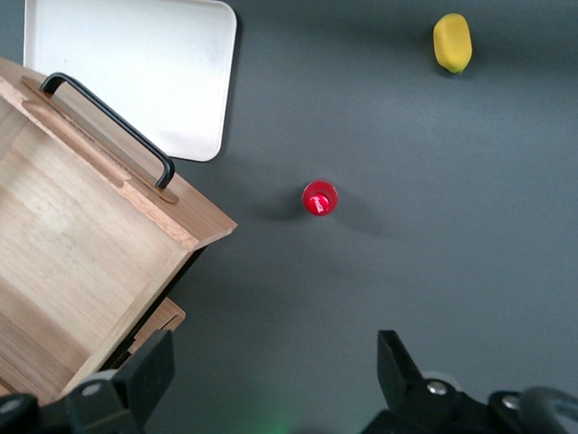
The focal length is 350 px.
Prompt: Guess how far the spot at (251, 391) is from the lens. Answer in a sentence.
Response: In camera coordinates, the spot at (251, 391) has a depth of 69.3 centimeters.

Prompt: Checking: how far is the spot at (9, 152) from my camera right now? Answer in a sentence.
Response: Seen from the camera, the spot at (9, 152) lies at a depth of 44.2 centimeters.

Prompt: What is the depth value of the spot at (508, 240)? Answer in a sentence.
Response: Looking through the camera, the spot at (508, 240) is about 60.5 centimeters away.

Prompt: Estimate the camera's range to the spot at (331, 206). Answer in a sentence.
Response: The spot at (331, 206) has a depth from the camera of 45.5 centimeters.

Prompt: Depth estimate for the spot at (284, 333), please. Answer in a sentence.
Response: The spot at (284, 333) sits 66.8 centimeters from the camera.

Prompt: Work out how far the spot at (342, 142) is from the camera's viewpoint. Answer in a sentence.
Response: Looking through the camera, the spot at (342, 142) is about 60.6 centimeters away.

